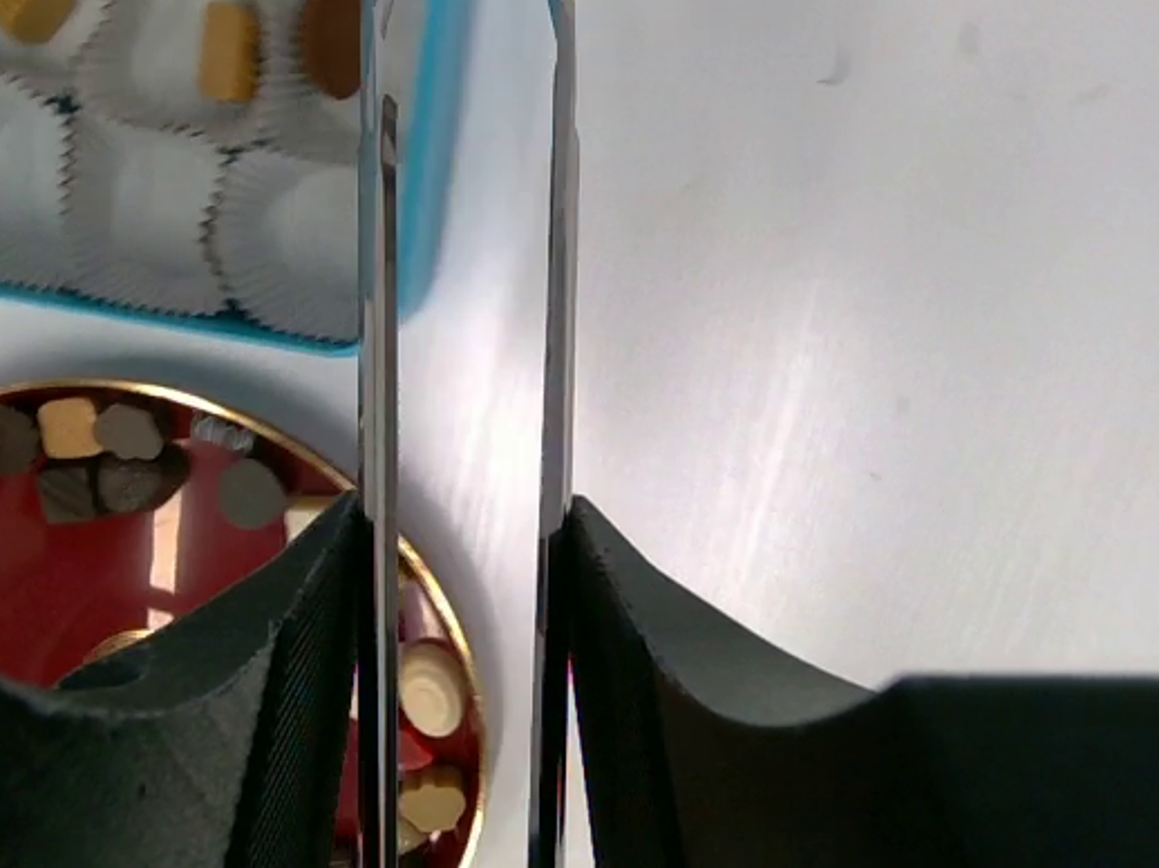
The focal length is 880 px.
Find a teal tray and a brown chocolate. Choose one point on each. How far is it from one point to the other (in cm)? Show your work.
Teal tray: at (448, 7), depth ≈ 29.8 cm
Brown chocolate: at (330, 25), depth ≈ 29.2 cm
Difference in the image plane ≈ 4.0 cm
Depth difference = 29.8 - 29.2 = 0.6 cm
Straight-line distance = sqrt(difference in the image plane^2 + depth difference^2) = sqrt(4.0^2 + 0.6^2) = 4.0 cm
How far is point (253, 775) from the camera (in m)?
0.068
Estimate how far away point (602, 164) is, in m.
0.309
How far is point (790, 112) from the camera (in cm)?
29.8
